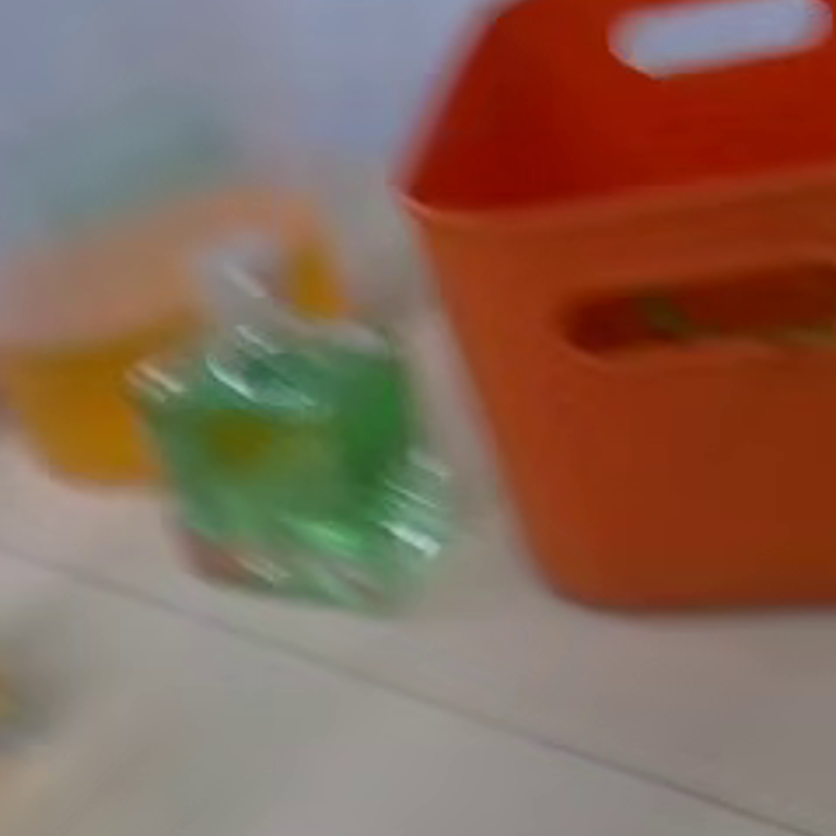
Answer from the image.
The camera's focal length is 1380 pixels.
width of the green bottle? Close to 9.6 centimeters.
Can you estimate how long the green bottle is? Around 13.8 centimeters, longest side.
